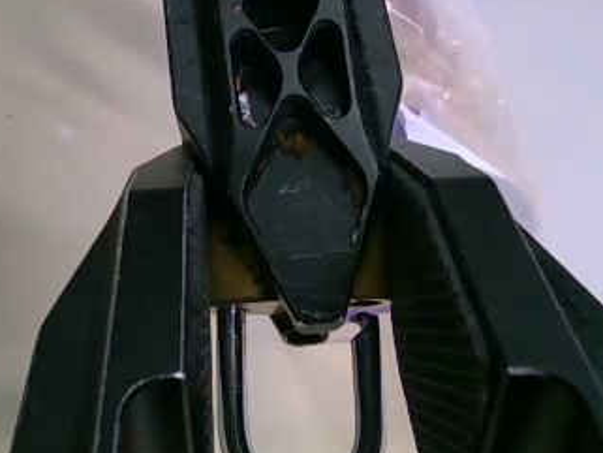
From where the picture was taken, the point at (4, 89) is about 24 centimeters away.
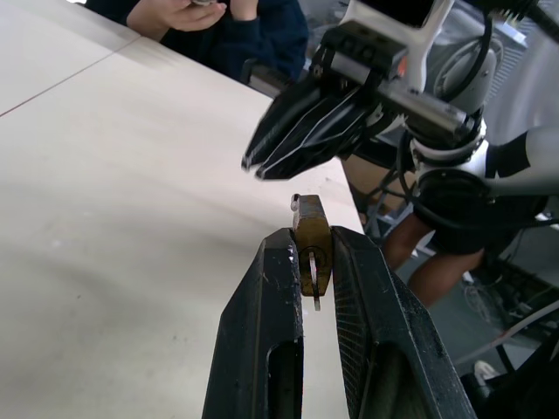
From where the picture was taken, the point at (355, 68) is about 15 centimeters away.
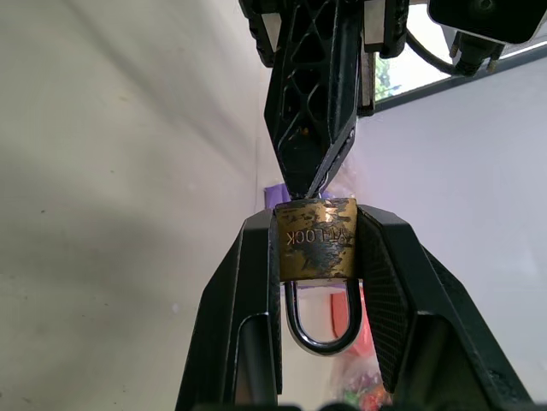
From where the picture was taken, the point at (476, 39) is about 13 centimeters away.
